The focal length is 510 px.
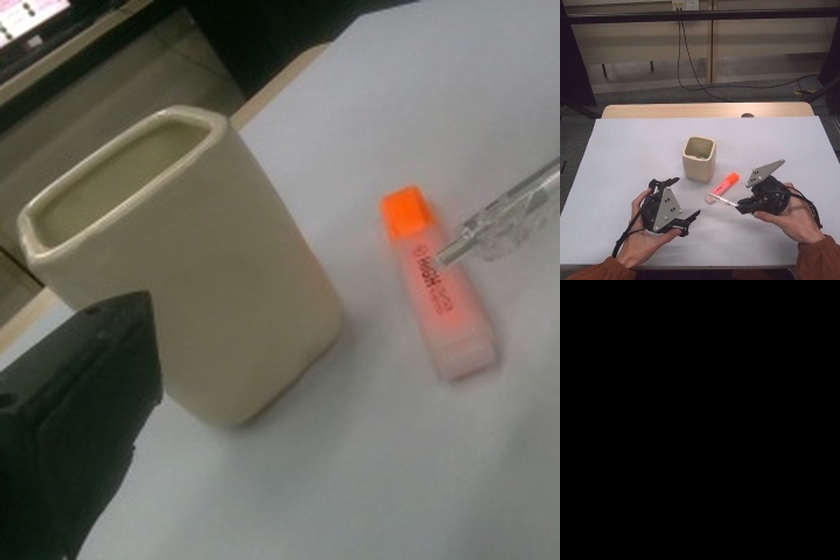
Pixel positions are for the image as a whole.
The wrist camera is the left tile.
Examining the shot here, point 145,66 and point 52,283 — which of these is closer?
point 52,283

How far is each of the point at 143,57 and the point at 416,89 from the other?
1.449 meters

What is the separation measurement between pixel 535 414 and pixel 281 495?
9.6 centimetres

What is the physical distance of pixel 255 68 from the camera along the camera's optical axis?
145.5cm

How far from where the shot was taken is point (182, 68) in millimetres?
1707

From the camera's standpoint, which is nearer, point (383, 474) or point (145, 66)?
point (383, 474)

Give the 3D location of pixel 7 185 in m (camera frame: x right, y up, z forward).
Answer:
(-0.707, 0.248, 1.401)

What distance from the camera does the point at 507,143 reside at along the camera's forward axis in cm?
27.2

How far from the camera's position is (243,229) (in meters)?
0.178

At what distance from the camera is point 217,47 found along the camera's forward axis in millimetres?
1454

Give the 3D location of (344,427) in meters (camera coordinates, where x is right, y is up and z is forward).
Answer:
(0.025, -0.058, 0.195)

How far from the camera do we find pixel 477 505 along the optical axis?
5.93 inches

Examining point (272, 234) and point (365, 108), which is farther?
point (365, 108)

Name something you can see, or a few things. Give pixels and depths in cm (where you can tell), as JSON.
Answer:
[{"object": "orange highlighter", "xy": [437, 281], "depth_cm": 20.5}, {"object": "cream square cup", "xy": [185, 262], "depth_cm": 17.2}, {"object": "clear pen", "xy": [542, 192]}]

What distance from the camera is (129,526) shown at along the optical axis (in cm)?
21.4

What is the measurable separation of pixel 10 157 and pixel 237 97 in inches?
31.70

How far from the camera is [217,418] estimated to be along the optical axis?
0.211 meters

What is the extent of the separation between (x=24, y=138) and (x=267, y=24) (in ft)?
2.332
